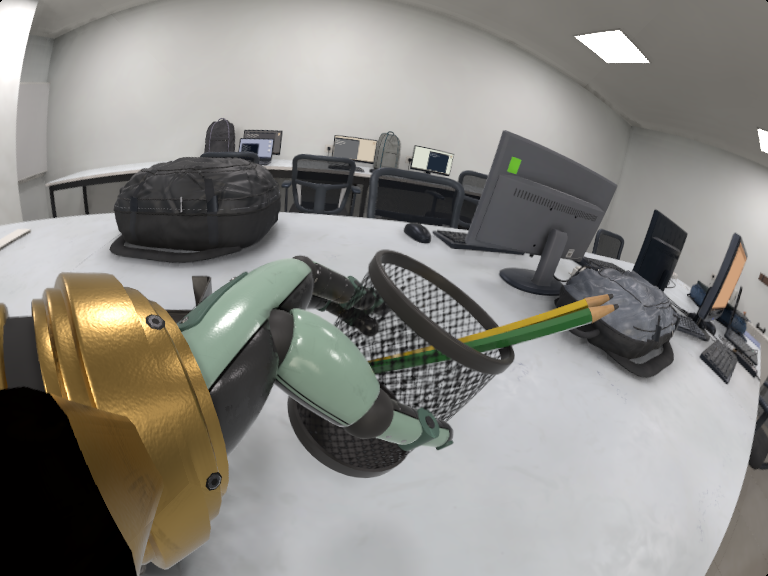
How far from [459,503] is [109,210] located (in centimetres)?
406.8

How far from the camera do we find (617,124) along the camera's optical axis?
10.061 ft

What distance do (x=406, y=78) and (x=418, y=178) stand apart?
2.06 metres

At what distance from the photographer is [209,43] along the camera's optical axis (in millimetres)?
1755

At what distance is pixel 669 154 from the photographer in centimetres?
252.6

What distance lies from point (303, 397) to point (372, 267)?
0.06 m

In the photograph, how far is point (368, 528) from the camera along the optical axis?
17.0 centimetres

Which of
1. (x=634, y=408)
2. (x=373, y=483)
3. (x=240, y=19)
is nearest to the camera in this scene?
(x=373, y=483)

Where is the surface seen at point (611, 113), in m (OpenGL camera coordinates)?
(3.602, 2.763, -2.957)

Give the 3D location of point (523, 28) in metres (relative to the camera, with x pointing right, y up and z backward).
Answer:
(1.440, 2.679, -1.865)

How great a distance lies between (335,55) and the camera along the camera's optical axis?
2.17 m

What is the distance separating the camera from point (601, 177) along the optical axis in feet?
1.86

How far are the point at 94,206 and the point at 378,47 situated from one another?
3750mm

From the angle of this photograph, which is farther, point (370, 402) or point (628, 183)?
point (628, 183)

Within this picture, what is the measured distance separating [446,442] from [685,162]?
5.30 meters

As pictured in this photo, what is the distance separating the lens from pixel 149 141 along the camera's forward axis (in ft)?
6.79

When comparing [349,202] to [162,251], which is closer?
[162,251]

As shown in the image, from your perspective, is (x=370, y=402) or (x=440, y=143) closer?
(x=370, y=402)

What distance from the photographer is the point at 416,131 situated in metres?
2.75

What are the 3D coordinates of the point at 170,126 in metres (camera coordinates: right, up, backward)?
(-2.212, 1.673, -2.079)

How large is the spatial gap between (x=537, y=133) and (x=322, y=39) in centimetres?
278.3

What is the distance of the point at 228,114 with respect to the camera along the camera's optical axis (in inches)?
87.39

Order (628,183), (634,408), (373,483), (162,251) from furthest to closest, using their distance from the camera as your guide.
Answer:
(628,183) > (162,251) > (634,408) > (373,483)
